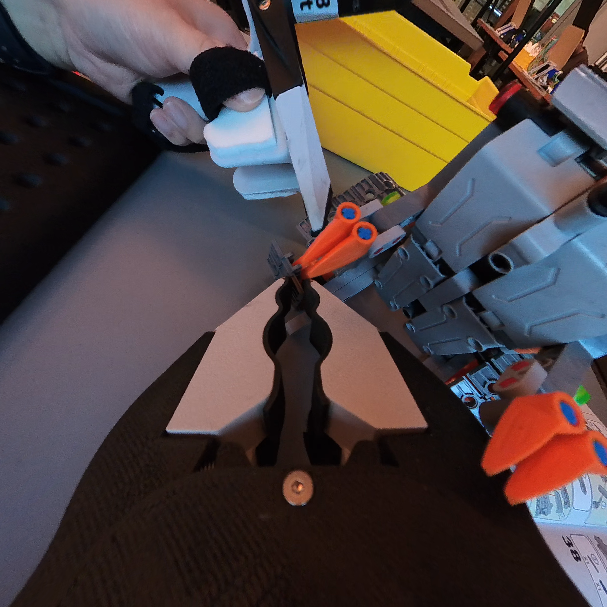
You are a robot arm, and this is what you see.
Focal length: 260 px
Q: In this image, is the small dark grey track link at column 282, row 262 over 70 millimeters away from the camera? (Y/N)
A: Y
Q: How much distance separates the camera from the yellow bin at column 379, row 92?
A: 26 centimeters from the camera.
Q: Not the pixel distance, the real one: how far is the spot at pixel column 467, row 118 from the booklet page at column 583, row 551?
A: 36 centimeters
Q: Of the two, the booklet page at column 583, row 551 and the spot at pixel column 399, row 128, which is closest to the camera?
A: It looks like the booklet page at column 583, row 551 is nearer.
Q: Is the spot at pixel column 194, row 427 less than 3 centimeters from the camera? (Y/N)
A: N
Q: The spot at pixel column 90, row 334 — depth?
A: Approximately 13 centimeters.
